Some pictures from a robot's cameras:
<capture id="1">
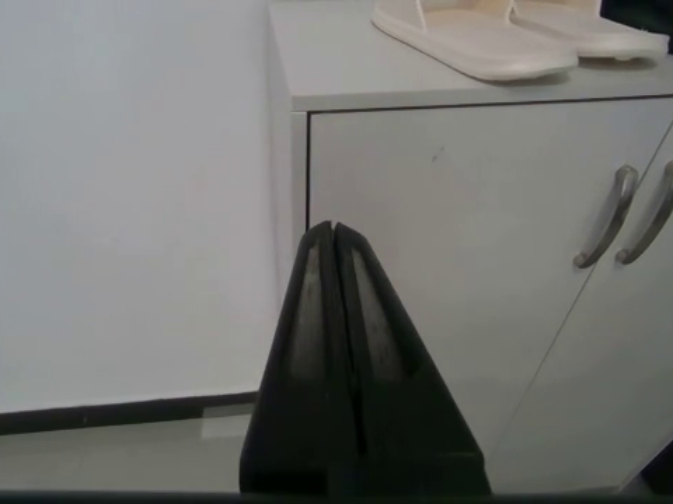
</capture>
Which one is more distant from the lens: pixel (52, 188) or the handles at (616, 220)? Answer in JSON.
{"result": "pixel (52, 188)"}
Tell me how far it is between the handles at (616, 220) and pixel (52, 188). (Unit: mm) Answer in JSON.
{"result_mm": 589}
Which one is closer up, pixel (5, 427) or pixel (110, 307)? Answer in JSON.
{"result": "pixel (110, 307)"}
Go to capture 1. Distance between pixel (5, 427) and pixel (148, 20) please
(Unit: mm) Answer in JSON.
{"result_mm": 758}
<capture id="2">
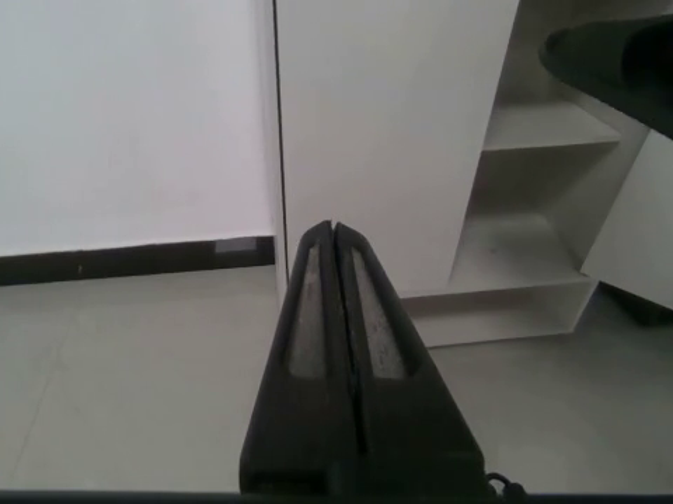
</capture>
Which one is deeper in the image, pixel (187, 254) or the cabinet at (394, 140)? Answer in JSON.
{"result": "pixel (187, 254)"}
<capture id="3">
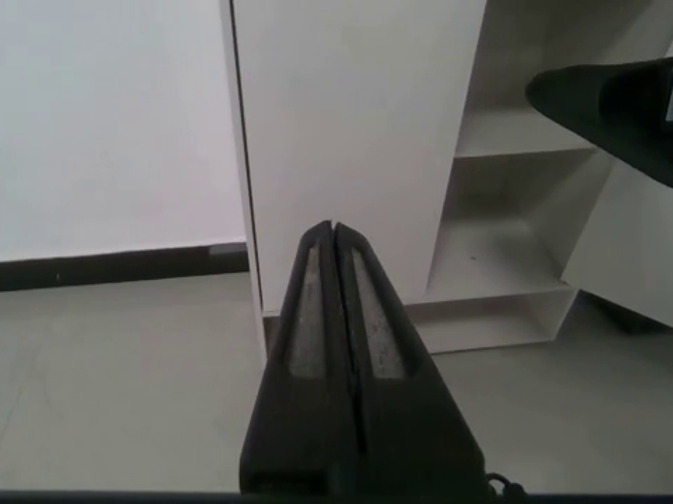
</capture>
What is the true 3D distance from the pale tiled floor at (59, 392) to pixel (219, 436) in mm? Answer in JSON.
{"result_mm": 269}
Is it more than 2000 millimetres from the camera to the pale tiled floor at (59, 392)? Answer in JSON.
{"result": false}
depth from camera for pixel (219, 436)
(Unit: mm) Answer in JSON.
{"result_mm": 649}
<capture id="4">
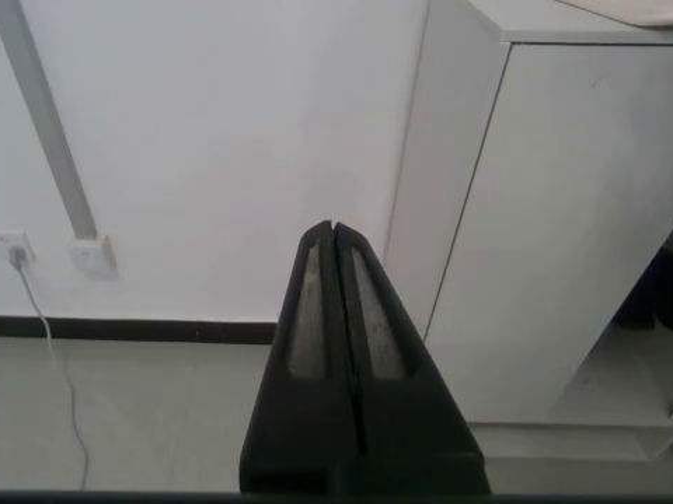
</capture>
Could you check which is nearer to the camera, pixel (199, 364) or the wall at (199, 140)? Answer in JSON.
{"result": "wall at (199, 140)"}
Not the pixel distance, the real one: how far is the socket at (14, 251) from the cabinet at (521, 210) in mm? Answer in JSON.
{"result_mm": 847}
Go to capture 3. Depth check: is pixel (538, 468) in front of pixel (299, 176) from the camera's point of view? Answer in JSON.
{"result": false}
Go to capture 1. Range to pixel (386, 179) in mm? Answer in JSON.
{"result_mm": 301}
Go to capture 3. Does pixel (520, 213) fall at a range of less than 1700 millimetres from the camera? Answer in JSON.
{"result": true}
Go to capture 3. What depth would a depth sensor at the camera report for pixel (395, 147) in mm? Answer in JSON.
{"result_mm": 521}
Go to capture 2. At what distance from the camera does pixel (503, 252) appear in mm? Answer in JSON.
{"result_mm": 766}
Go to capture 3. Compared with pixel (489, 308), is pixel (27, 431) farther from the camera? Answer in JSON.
{"result": false}
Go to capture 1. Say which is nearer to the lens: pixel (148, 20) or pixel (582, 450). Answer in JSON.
{"result": "pixel (148, 20)"}
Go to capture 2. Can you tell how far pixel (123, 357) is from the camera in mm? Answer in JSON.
{"result_mm": 730}
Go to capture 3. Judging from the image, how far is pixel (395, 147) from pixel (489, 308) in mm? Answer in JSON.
{"result_mm": 443}
